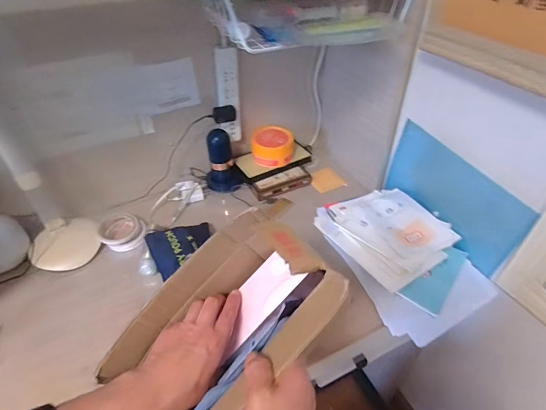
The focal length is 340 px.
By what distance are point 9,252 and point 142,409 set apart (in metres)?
0.616

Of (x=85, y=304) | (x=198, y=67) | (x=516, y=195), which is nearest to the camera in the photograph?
(x=516, y=195)

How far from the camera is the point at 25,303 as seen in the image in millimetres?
681

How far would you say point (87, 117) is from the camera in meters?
0.742

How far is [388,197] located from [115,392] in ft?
2.194

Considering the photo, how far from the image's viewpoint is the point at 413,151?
2.560ft

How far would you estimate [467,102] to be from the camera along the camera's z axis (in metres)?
0.648

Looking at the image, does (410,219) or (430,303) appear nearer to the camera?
(430,303)

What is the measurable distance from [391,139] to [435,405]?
84.0 cm

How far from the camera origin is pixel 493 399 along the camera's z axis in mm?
912

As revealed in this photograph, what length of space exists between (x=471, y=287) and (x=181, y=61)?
0.754 metres

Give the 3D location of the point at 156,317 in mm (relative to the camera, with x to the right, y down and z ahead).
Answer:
(-135, 130, 396)

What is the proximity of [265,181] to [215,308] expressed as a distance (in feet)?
1.729

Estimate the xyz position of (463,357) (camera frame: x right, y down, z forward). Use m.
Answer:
(0.557, 0.445, 0.993)

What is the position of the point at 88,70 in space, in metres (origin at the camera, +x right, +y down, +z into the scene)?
(-0.368, -0.268, 0.679)

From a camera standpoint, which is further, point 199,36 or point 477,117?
point 199,36

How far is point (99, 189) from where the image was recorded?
0.810m

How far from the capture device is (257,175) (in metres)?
0.883

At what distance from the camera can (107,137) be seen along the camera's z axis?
780mm

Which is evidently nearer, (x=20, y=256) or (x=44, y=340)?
(x=44, y=340)

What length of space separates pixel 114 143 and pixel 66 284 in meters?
0.325

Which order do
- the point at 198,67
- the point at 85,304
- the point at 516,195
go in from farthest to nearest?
the point at 198,67 > the point at 85,304 > the point at 516,195

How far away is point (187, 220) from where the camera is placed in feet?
2.869
